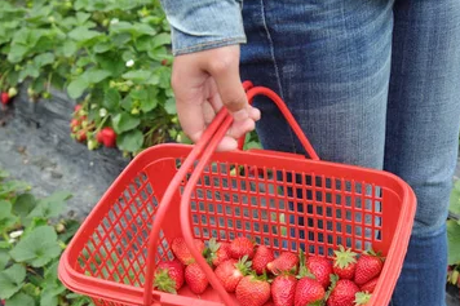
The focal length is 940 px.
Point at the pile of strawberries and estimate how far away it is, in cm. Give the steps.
Location: (278, 278)
Edges: (159, 265), (376, 285)
Apparent span = √((376 − 159)² + (285 − 265)²) = 218 px
Physical span ≈ 22.1 cm
Depth = focal length × physical span ÷ apparent span = 940 × 22.1 ÷ 218 = 95.3 cm
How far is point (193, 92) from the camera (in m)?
0.794
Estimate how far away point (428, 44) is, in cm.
88.9
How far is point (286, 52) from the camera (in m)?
0.840
